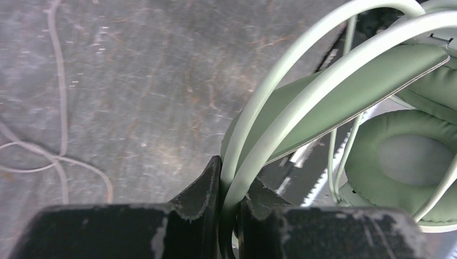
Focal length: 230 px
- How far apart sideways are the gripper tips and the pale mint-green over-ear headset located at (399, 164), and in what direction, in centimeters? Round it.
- right 14 centimeters
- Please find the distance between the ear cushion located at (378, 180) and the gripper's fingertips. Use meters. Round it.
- 0.14 meters
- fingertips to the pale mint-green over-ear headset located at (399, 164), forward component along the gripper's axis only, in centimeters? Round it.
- 2 centimeters
